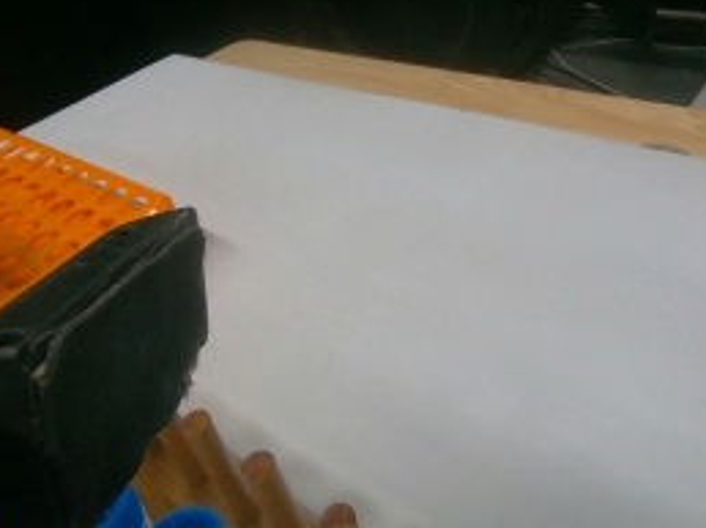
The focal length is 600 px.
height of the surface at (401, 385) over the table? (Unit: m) 0.000
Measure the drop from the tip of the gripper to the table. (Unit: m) 0.158
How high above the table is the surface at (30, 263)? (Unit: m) 0.047
